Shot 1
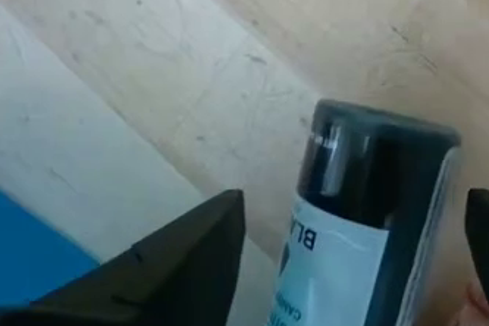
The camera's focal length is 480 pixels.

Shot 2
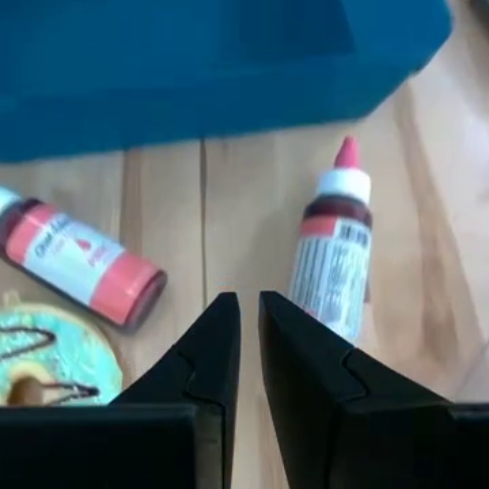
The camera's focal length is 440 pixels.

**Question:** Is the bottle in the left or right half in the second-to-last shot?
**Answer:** Right

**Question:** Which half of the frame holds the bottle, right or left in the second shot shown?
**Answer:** Left

